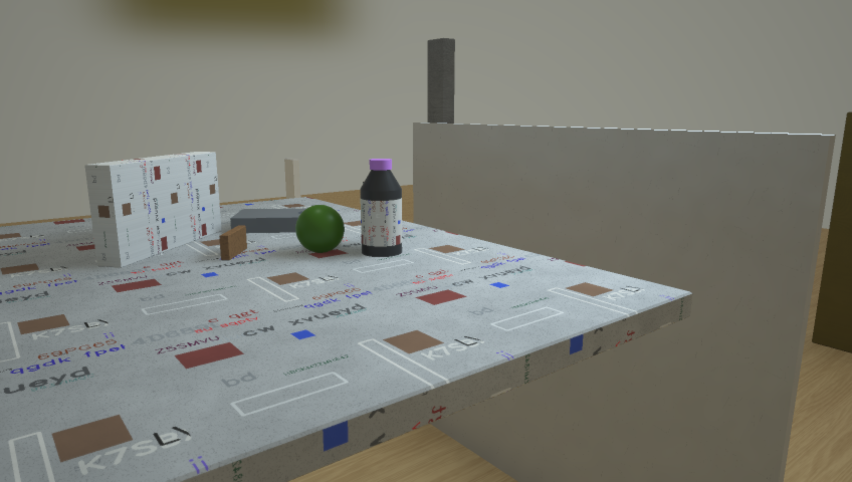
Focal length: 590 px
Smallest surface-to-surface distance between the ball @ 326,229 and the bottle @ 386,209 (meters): 0.02 meters
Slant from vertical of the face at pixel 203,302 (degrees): 90°
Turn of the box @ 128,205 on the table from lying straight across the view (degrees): 78°
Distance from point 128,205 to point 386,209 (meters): 0.33 meters
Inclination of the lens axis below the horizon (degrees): 13°
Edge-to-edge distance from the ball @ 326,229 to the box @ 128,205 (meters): 0.18 meters
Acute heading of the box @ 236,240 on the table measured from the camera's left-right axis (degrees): 87°
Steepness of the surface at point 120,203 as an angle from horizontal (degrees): 90°
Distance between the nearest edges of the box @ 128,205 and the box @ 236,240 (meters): 0.09 meters
